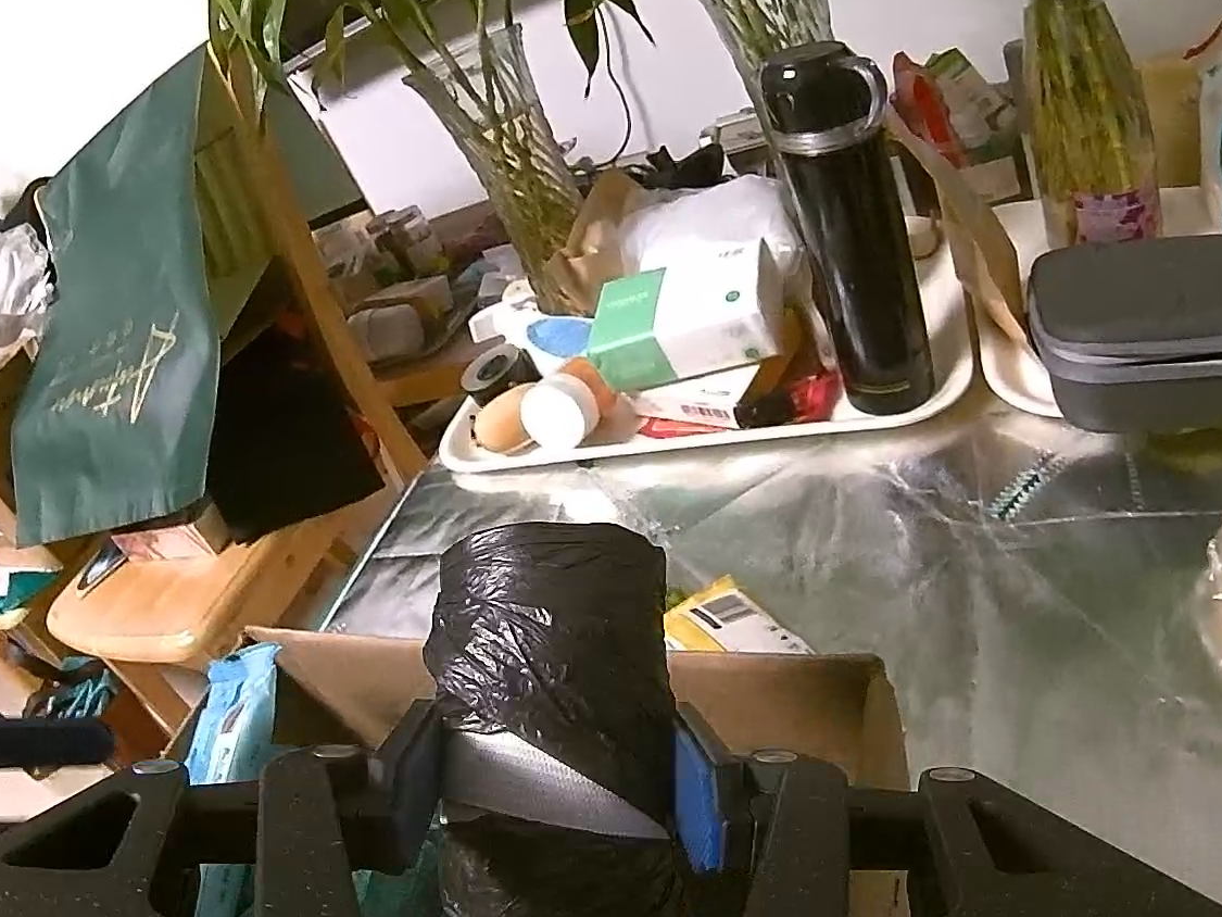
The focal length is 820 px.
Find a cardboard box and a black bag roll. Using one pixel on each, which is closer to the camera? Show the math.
Cardboard box: at (345, 685), depth ≈ 31.3 cm
Black bag roll: at (544, 641), depth ≈ 12.3 cm
Depths: 12.3 < 31.3
Answer: black bag roll
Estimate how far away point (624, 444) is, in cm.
57.9
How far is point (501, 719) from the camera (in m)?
0.117
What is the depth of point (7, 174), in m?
1.546
